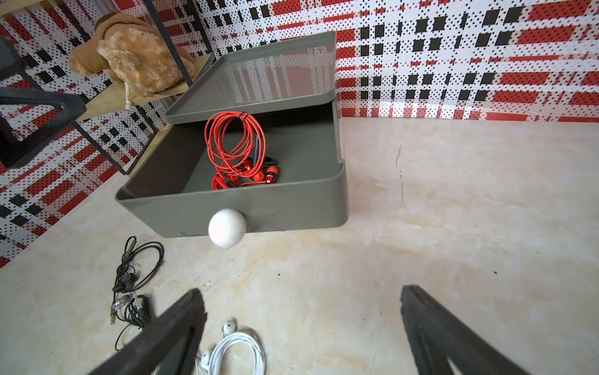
the white knob at pixel x=227, y=229 how wide
No need to be exact. Reply in plain English. -> About 28 mm.
What is the distance between the camera and the white knob at pixel x=227, y=229? No need to be exact. Reply in plain English. -> The white knob at pixel x=227, y=229 sits about 160 mm away.
